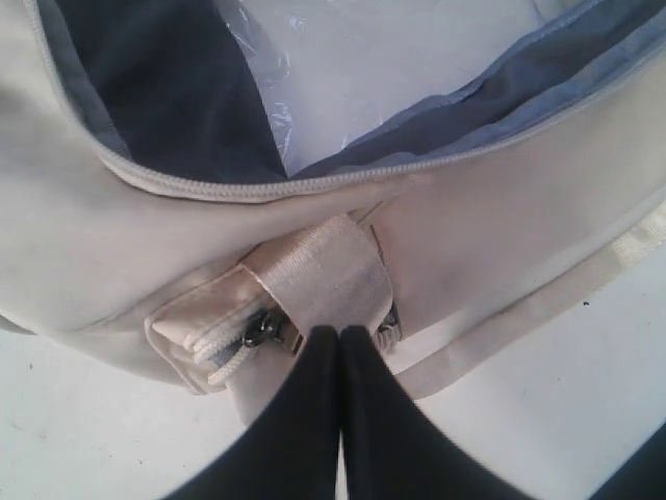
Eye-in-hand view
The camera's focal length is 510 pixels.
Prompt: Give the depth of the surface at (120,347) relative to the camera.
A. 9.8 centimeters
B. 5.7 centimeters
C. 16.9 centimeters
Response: C

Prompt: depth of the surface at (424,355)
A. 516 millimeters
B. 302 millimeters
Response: B

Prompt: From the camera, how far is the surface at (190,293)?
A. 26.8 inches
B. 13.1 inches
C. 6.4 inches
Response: C

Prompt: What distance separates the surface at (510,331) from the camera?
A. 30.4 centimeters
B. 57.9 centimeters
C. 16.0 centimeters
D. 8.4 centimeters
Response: A

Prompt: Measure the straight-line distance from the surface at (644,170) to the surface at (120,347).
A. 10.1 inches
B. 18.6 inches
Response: A

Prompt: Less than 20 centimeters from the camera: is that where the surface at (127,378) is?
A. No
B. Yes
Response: A

